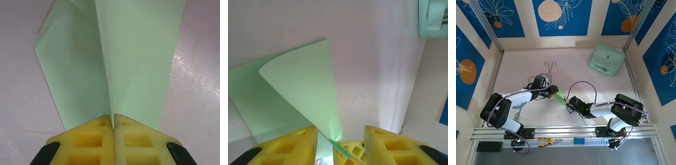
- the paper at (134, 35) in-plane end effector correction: 0.015 metres right, then 0.033 metres up
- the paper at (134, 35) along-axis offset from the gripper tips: 0.053 metres
